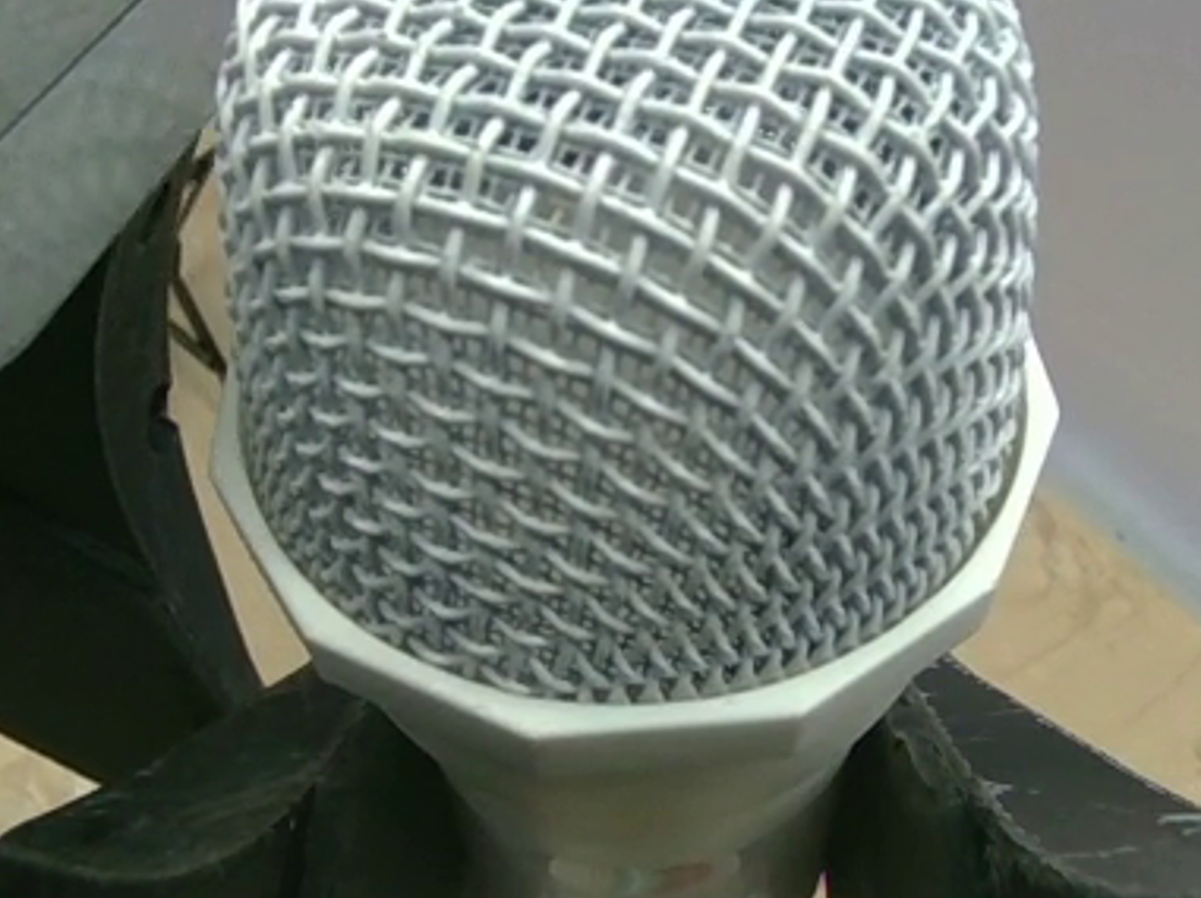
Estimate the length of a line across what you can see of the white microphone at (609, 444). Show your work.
True size ≈ 5.0 cm
Endpoints: (215, 444), (1044, 444)
Size in pixels = 1044 - 215 = 829 px
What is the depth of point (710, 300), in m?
0.065
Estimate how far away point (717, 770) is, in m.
0.082
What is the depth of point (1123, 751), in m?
0.586
